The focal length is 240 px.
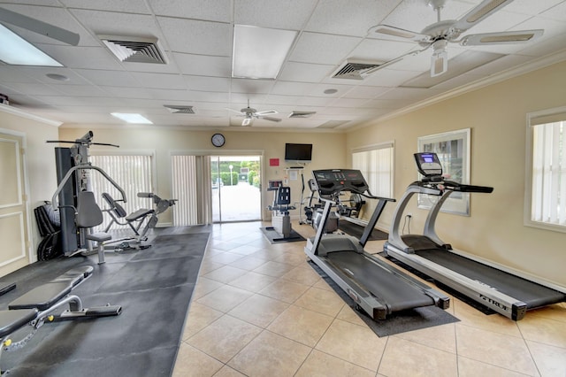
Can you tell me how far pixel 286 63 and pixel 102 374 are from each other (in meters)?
3.36

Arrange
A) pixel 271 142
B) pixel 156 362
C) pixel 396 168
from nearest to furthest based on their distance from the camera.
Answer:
1. pixel 156 362
2. pixel 396 168
3. pixel 271 142

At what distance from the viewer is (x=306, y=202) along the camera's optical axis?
724cm

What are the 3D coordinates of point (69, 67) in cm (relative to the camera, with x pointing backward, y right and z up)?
(-286, -253, 143)

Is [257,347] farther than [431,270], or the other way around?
[431,270]

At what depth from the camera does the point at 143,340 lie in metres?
2.14

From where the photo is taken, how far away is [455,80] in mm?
3535

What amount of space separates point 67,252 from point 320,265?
15.2ft

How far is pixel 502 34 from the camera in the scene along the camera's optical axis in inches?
69.1

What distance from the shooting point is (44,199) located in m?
4.55

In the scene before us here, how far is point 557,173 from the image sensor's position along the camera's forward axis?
9.21ft

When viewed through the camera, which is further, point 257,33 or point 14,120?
point 14,120

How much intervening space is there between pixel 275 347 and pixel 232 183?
11149mm

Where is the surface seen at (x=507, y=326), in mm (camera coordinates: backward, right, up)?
(-2223, 2067, -1276)

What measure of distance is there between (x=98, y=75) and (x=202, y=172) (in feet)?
12.3

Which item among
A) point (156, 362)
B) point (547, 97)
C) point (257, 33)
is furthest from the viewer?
point (547, 97)

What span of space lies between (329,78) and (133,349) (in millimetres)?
3711

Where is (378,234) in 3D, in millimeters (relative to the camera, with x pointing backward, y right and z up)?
(-5512, 2194, -1062)

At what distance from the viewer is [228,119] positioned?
585 centimetres

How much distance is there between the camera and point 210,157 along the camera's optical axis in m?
6.79

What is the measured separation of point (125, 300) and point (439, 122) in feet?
17.9

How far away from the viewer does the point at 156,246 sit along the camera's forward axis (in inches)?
192

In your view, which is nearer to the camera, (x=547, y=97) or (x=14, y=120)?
(x=547, y=97)
